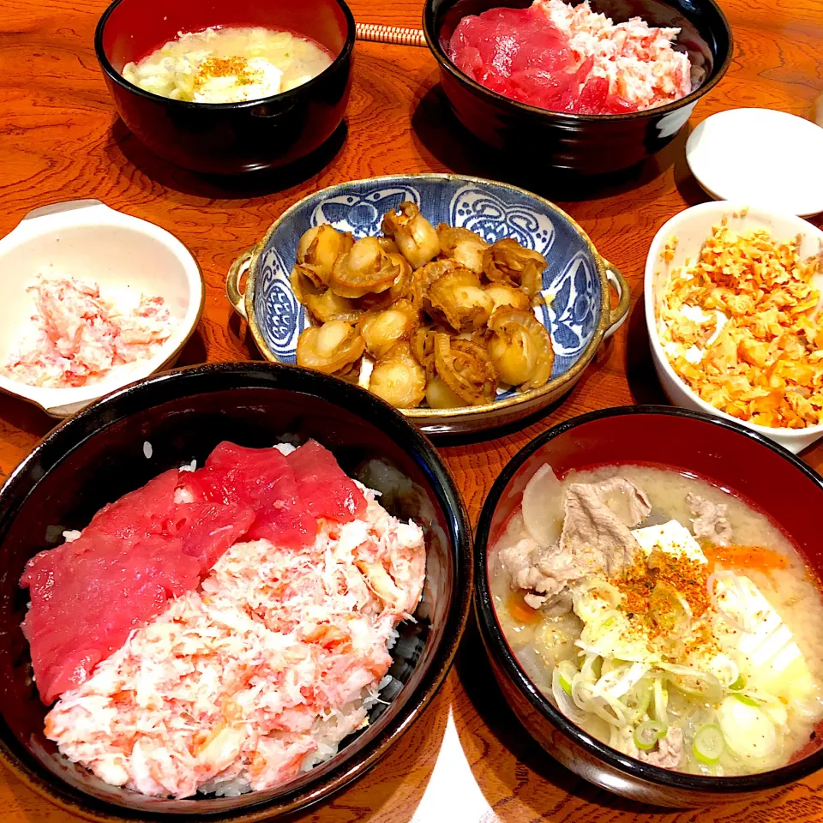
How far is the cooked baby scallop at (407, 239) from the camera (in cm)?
47.5
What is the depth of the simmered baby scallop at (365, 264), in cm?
45.3
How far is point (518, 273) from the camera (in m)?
0.472
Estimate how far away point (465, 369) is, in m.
0.426
